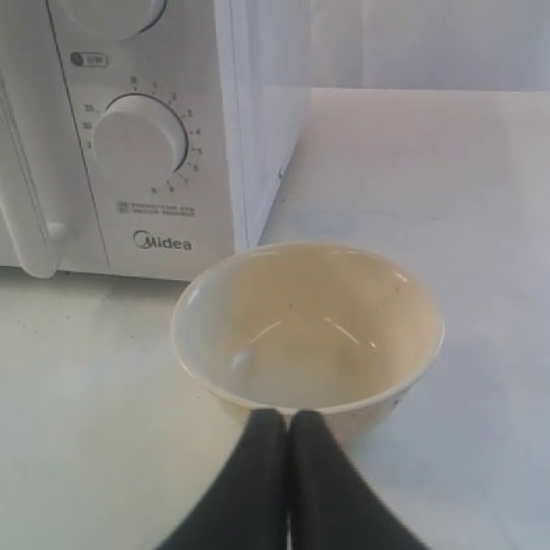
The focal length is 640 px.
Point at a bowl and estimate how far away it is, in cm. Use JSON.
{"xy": [307, 326], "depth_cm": 38.3}
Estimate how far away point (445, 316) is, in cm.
41.4
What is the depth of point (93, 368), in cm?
38.2
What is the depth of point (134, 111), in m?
0.323
